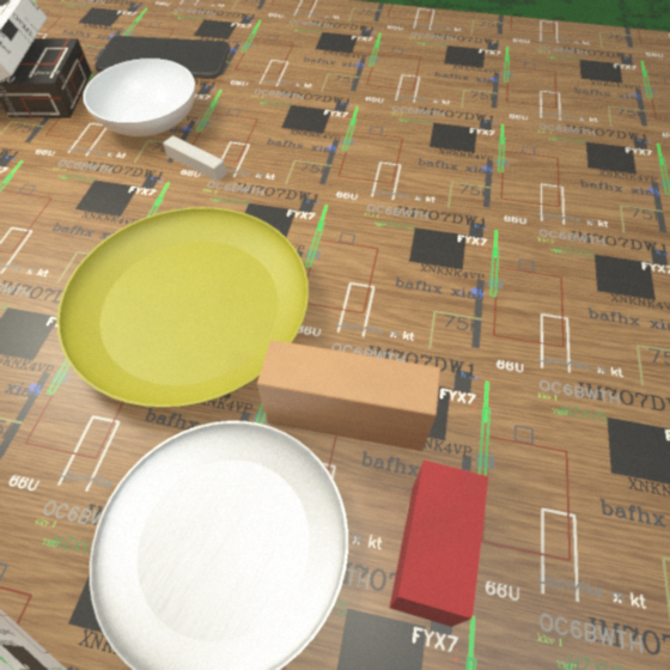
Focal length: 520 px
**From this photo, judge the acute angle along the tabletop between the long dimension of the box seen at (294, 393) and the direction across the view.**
11°

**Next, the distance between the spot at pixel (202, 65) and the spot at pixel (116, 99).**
4.6 inches

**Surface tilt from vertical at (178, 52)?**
90°

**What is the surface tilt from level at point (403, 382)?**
0°

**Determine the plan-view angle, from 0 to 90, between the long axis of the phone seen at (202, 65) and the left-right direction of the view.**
6°

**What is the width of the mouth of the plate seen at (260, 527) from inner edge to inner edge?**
6.4 inches

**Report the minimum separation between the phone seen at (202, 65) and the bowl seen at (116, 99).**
1.5 inches

